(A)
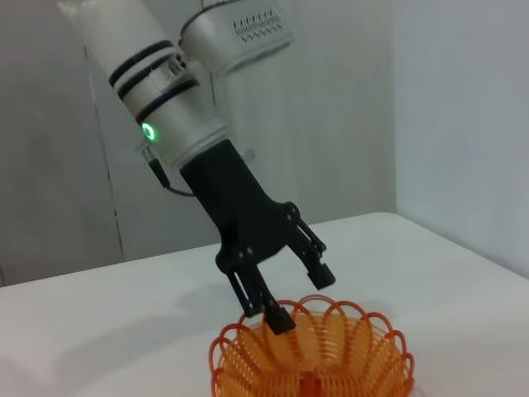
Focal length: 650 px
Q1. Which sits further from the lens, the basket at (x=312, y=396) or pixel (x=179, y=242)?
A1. Pixel (x=179, y=242)

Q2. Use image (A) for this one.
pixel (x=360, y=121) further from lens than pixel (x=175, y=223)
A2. No

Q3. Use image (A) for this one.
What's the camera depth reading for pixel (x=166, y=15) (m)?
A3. 1.56 metres

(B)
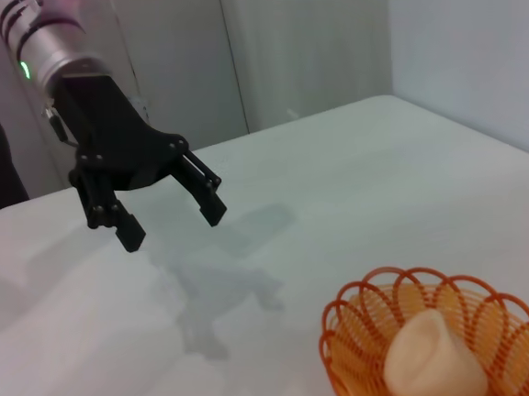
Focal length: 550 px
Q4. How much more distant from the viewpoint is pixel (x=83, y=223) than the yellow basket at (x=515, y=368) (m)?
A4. 0.32 metres

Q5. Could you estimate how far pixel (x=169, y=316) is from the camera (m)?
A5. 0.49 metres

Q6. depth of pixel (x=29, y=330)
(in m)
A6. 0.50 metres

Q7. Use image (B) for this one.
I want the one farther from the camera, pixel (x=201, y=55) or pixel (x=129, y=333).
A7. Pixel (x=201, y=55)

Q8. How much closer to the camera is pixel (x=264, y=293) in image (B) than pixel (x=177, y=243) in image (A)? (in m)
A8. 1.27 metres

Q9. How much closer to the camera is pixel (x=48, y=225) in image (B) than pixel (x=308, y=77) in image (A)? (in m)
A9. 0.52 metres

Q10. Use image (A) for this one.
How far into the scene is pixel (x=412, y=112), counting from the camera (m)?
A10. 0.80 metres

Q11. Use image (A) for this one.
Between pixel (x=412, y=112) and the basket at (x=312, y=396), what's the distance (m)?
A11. 0.44 metres

